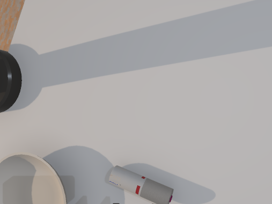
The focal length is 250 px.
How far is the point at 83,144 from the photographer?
1.029 feet

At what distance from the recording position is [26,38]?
0.35 metres

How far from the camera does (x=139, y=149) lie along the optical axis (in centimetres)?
28.9

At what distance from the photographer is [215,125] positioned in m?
0.26

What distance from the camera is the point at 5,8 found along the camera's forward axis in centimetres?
122.9

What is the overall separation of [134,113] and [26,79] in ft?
0.53

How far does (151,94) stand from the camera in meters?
0.29

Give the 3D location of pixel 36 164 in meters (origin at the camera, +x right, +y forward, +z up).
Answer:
(-0.128, 0.325, -0.080)

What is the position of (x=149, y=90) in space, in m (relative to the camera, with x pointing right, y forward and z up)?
(0.016, 0.286, 0.013)

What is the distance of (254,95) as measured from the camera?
248 mm

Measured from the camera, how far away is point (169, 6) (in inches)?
11.04

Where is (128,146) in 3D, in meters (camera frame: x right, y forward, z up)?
(-0.009, 0.293, -0.053)

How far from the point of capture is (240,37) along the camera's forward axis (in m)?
0.25
